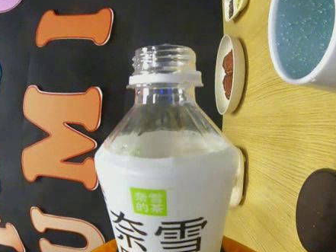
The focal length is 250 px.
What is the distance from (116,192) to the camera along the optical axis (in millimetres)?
86

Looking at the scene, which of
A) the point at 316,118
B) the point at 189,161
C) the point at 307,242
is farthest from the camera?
the point at 316,118

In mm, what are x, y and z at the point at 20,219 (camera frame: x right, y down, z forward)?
(-570, 406, 772)

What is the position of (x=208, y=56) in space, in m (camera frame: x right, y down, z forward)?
(0.120, -0.238, 0.714)

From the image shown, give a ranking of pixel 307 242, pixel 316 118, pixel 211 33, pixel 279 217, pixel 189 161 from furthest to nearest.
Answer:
pixel 211 33 > pixel 279 217 > pixel 316 118 > pixel 307 242 > pixel 189 161

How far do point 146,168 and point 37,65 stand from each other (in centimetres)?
83.3

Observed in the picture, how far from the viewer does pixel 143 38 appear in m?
0.722

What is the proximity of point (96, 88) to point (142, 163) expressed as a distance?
69.5 cm

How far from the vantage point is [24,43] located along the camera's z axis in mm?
748

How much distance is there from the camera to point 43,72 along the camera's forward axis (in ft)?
2.431

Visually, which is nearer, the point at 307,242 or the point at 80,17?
the point at 307,242

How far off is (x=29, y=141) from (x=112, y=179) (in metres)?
0.804

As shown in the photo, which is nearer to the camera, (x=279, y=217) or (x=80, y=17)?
(x=279, y=217)

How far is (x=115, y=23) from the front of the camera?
72.7 centimetres

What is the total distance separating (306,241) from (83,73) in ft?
2.433

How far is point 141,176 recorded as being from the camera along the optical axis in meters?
0.079

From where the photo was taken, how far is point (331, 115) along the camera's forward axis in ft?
0.667

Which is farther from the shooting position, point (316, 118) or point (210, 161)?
point (316, 118)

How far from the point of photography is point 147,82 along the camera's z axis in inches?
3.64

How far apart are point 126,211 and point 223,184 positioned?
0.123 ft

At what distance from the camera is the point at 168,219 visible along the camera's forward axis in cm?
8.3

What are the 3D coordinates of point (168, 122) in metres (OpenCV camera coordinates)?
(0.000, -0.001, 0.090)

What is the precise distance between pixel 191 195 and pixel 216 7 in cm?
79.8
